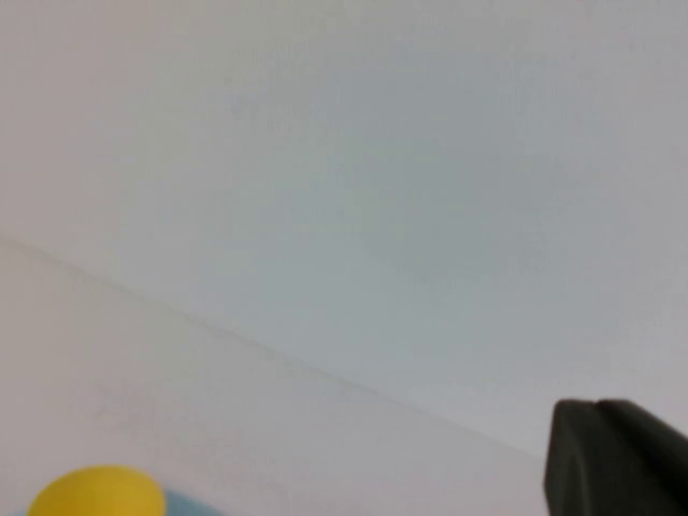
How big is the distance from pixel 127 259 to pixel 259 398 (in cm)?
20.2

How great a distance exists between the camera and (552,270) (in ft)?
1.677

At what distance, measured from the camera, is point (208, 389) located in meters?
0.560

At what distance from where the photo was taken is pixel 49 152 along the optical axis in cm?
61.8

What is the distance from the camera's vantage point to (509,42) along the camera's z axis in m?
0.450

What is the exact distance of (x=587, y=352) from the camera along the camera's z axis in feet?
1.759

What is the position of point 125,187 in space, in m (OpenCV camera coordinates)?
(-0.195, -0.072, 0.607)

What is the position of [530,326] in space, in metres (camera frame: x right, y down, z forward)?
(0.162, 0.051, 0.543)

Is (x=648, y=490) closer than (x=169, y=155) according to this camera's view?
Yes

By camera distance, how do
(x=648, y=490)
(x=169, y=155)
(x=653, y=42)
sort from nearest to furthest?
(x=648, y=490), (x=653, y=42), (x=169, y=155)

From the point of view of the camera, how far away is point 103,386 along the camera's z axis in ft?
1.780

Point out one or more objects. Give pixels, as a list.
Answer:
- cup (97, 492)
- plate (184, 505)

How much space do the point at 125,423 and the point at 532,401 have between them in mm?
342

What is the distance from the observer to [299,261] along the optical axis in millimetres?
581

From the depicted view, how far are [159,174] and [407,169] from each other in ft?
0.748

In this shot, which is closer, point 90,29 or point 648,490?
point 648,490

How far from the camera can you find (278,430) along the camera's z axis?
1.768 feet

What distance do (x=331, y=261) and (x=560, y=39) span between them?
0.252 metres
